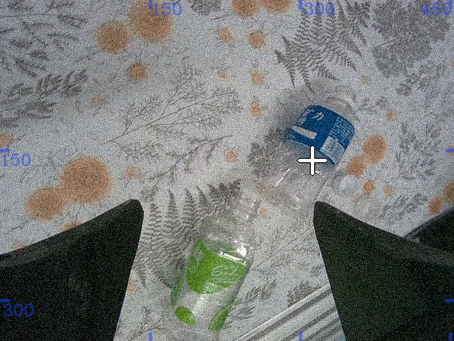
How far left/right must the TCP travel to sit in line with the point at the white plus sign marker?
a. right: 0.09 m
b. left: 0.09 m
a
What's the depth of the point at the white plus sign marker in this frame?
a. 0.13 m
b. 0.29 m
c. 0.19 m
b
